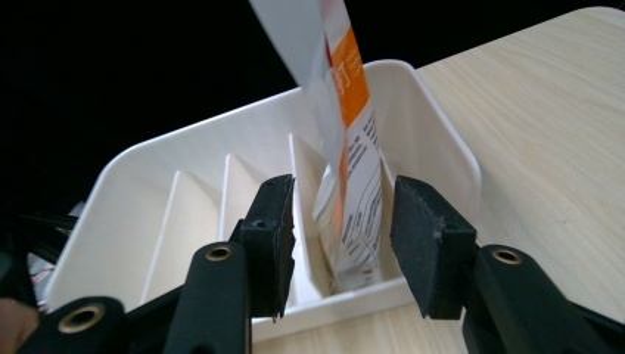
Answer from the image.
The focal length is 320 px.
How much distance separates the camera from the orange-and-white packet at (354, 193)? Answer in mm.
169 millimeters
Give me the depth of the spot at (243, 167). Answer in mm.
268 millimeters
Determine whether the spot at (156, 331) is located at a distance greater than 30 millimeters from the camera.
Yes
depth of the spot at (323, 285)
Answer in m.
0.174 meters
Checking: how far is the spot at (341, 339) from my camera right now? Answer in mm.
199 millimeters
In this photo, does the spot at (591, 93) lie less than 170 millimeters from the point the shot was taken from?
No
